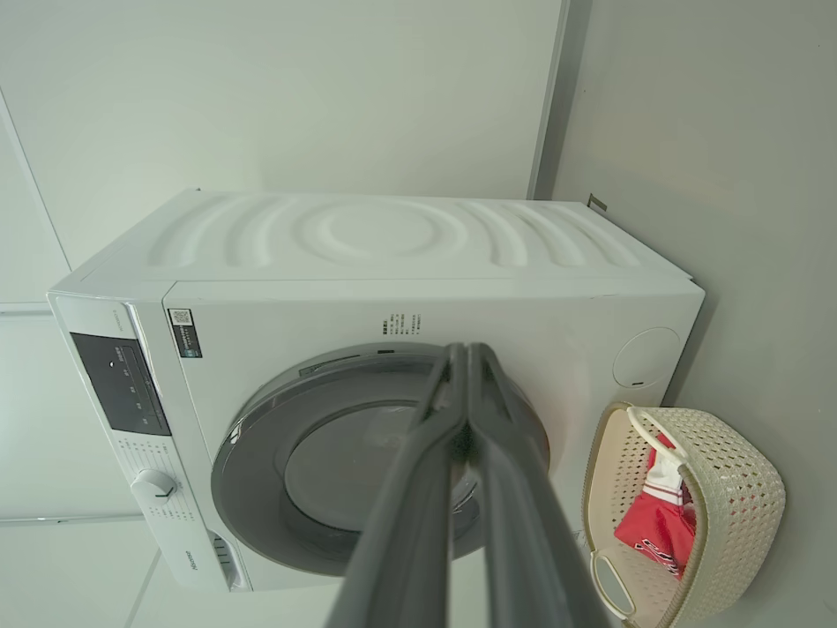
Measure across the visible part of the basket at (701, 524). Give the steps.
Real size ≈ 25.1 cm
Endpoints: (585, 514), (775, 531)
Size in pixels = √((775 - 585)² + (531 - 514)²) = 191 px
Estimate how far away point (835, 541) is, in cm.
39.3
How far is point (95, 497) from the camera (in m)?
1.370
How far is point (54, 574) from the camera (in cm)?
127.1
